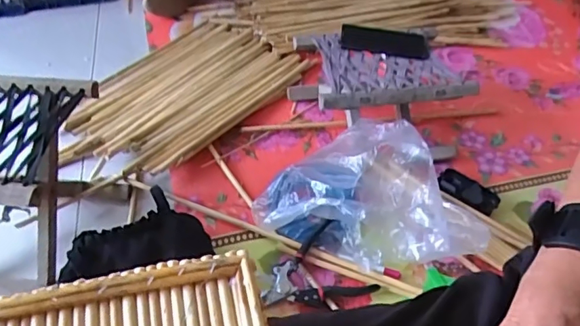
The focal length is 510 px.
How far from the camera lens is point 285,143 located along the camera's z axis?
3.288 ft

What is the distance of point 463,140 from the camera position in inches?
40.72

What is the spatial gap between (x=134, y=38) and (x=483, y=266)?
965mm

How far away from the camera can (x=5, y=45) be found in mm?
1218

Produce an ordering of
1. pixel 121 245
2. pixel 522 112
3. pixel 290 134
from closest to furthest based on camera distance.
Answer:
pixel 121 245 → pixel 290 134 → pixel 522 112

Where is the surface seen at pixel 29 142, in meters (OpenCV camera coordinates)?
(-0.329, -0.026, 0.646)

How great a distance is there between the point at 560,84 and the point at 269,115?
0.692 meters

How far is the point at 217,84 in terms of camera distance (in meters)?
1.119

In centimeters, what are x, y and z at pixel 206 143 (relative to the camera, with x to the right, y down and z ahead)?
(-15.5, -3.7, 95.8)

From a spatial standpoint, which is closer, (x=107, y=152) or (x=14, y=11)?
(x=107, y=152)

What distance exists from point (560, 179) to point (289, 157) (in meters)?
0.517

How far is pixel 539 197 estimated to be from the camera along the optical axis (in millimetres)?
943

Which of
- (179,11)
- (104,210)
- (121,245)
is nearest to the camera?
(121,245)

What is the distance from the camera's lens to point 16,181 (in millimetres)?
608

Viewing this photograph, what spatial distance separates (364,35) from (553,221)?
80.0 centimetres

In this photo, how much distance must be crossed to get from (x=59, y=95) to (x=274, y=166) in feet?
1.277

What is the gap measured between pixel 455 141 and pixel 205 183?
0.506m

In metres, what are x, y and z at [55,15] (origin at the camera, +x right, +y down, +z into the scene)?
(-0.572, -0.360, 1.249)

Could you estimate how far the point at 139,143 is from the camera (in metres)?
0.926

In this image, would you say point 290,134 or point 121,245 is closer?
point 121,245

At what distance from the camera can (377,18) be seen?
1293mm

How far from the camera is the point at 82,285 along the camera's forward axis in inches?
10.17
